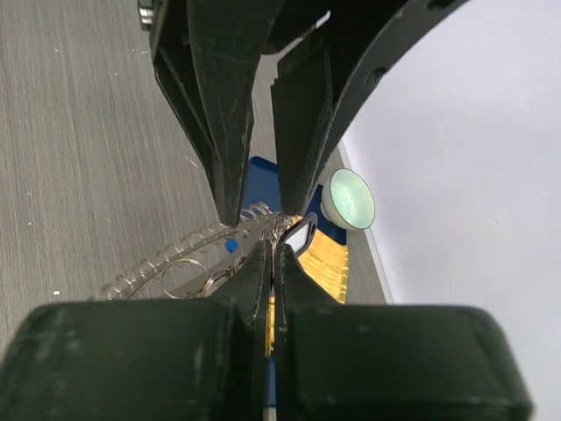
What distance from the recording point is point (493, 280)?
52.9 centimetres

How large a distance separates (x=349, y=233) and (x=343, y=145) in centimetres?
20.1

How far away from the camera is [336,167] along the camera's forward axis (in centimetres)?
69.2

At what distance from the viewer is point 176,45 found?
0.422 ft

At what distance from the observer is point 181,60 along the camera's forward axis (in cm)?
13.4

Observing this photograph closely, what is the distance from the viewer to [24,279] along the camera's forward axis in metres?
0.35

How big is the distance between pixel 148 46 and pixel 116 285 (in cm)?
36.6

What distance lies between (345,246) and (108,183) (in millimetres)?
375

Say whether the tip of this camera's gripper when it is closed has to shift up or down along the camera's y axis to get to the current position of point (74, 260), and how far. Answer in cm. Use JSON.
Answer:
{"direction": "down", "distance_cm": 3.9}

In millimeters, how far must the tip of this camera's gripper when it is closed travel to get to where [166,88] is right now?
86

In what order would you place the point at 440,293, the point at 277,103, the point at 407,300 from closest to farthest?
the point at 277,103, the point at 440,293, the point at 407,300

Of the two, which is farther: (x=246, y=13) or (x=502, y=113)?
(x=502, y=113)

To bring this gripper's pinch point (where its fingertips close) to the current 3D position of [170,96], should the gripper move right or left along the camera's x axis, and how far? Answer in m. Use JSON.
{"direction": "left", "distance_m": 0.046}

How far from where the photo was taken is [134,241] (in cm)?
42.3

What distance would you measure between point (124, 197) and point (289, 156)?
0.34m

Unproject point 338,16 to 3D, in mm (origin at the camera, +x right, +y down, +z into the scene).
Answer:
(20, -67, 118)

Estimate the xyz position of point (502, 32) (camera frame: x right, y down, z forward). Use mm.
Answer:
(323, -261, 497)

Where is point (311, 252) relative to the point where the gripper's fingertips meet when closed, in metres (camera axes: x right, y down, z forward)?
(0.051, 0.049, 0.404)

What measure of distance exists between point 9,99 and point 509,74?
25.97 inches

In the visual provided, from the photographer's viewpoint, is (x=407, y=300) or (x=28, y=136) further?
(x=407, y=300)

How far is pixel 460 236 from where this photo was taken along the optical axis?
0.56 metres

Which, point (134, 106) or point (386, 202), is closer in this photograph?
point (134, 106)

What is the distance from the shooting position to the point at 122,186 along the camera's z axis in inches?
17.21

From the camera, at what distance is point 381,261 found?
683 millimetres

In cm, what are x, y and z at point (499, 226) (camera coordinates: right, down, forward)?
(33.2, 2.5, 51.9)

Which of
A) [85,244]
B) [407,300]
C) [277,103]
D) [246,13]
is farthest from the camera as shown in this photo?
[407,300]

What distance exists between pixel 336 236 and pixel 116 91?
1.352 ft
